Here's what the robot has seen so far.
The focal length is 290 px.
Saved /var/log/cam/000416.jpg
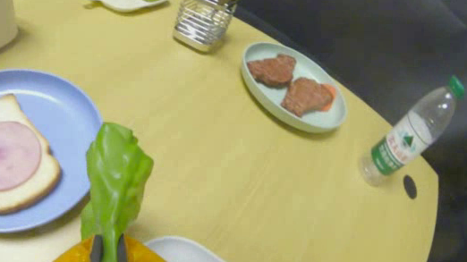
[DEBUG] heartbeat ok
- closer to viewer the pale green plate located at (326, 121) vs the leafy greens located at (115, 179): The leafy greens.
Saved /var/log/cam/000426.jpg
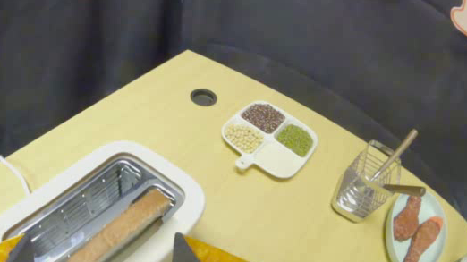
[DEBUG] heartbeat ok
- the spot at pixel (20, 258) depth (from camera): 93mm.
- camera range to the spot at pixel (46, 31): 510mm.
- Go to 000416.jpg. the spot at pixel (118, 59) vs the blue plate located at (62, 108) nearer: The blue plate located at (62, 108).
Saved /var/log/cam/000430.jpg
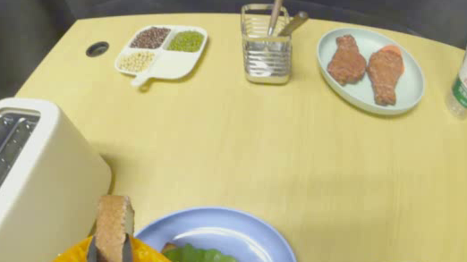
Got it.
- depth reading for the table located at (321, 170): 376mm.
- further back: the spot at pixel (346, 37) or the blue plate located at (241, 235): The spot at pixel (346, 37).
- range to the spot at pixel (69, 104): 465mm.
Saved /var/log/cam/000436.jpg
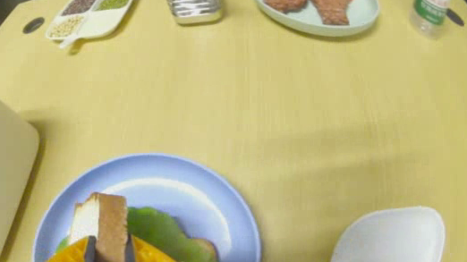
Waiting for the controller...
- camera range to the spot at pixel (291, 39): 379mm.
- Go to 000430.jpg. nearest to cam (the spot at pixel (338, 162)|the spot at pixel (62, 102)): The spot at pixel (338, 162).
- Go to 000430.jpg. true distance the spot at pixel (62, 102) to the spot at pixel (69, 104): 25mm.
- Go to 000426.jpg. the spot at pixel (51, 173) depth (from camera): 384mm.
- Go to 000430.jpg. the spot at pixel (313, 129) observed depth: 415mm.
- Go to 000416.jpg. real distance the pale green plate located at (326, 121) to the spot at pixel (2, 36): 515mm.
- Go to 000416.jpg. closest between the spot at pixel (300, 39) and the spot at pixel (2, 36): The spot at pixel (2, 36).
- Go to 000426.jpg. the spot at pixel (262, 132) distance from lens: 537mm.
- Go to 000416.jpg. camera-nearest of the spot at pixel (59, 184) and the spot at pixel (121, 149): The spot at pixel (121, 149).
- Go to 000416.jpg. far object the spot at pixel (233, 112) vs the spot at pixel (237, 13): The spot at pixel (237, 13).
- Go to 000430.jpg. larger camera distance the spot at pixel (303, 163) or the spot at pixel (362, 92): The spot at pixel (362, 92).
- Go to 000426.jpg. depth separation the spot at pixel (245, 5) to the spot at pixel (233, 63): 133mm.
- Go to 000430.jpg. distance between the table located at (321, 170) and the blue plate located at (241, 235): 142mm.
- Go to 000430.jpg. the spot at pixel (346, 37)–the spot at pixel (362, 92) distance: 137mm.
